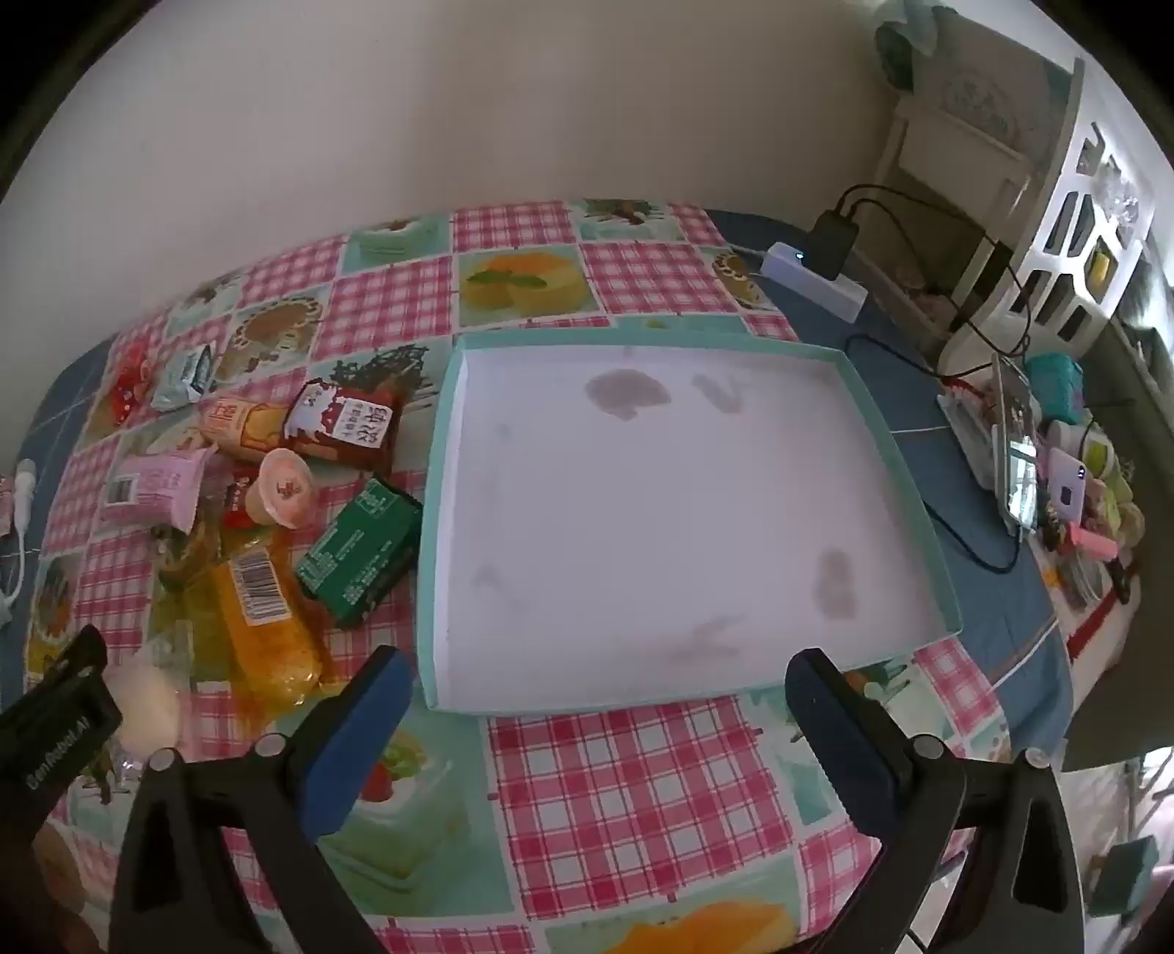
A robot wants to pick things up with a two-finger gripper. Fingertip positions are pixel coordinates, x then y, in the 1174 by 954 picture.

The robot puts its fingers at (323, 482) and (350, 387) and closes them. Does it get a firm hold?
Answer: Yes

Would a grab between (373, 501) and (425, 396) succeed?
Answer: No

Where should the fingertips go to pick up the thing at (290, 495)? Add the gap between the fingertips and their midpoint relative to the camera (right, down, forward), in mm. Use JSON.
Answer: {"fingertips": [[318, 493], [373, 383]], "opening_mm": 88, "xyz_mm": [-153, -51, 245]}

